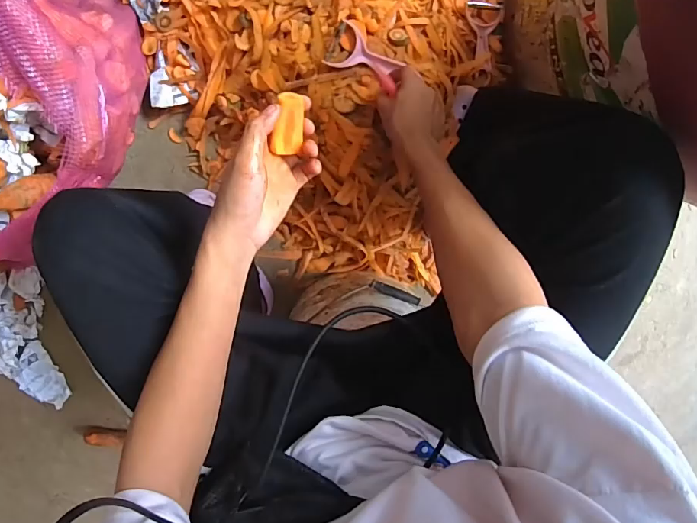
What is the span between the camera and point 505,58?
675 millimetres

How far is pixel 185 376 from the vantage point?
34.4 centimetres

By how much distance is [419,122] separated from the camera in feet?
1.60

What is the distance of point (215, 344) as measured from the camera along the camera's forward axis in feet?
1.21

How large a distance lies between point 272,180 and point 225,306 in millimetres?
118

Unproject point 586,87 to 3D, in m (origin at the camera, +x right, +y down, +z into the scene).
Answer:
(0.280, -0.181, 0.460)

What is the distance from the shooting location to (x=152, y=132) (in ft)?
2.28

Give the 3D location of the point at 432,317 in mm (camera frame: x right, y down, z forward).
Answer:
(77, 52, 424)

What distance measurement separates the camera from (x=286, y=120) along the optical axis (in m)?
0.39

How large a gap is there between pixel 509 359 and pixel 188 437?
9.55 inches

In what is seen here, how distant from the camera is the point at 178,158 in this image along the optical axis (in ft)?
2.33

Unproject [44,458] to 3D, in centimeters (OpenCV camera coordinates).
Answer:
(-71.8, 53.3, 92.5)

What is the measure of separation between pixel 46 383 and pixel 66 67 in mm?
684

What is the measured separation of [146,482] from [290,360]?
167 mm

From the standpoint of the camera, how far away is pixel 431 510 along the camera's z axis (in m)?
0.27

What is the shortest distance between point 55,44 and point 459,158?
54.0 centimetres

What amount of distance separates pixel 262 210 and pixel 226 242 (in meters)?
0.04

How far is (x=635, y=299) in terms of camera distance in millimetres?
340
